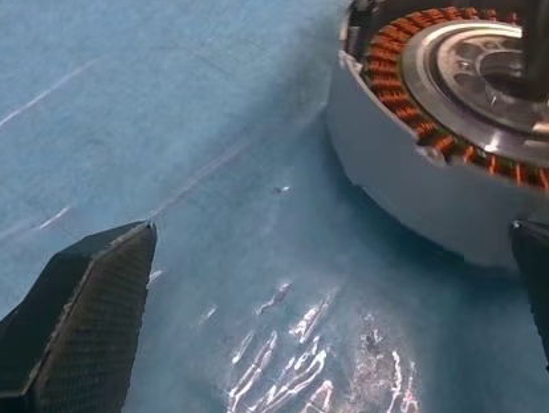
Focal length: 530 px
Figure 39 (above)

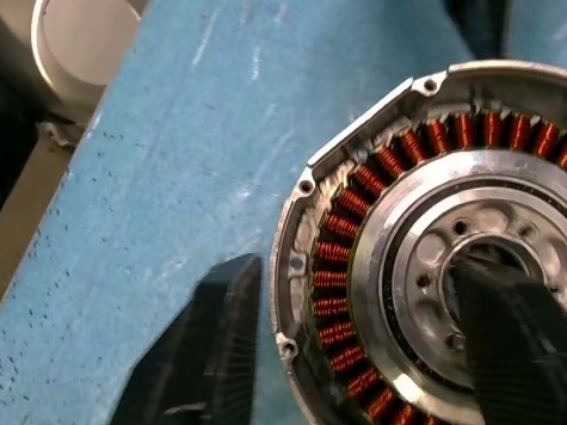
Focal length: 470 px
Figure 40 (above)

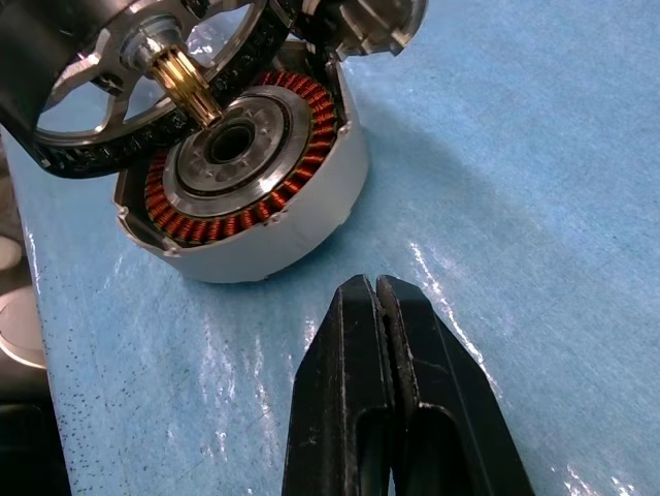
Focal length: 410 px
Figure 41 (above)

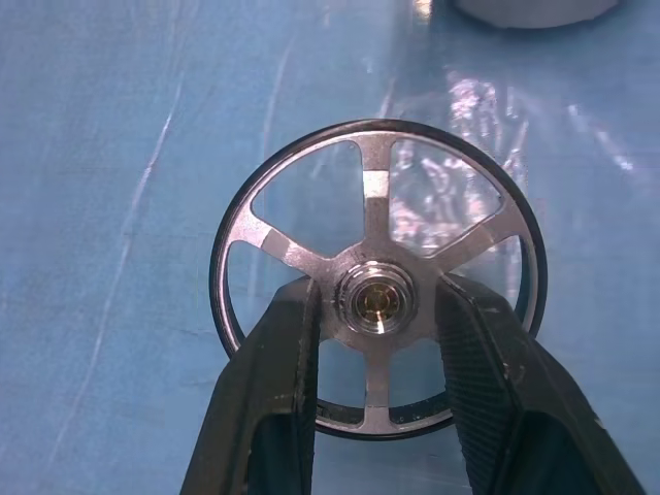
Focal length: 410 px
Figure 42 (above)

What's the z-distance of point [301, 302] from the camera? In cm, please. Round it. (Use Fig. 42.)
8 centimetres
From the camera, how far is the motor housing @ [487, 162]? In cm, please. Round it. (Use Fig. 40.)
10 centimetres
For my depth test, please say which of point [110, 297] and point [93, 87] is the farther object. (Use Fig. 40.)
point [93, 87]
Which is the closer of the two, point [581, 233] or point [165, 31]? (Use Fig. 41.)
point [165, 31]
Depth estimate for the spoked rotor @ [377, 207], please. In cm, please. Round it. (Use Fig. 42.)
9 centimetres
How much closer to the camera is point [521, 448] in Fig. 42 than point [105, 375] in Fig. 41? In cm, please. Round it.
9 centimetres
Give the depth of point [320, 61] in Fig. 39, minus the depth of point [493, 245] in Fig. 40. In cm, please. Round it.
7 centimetres
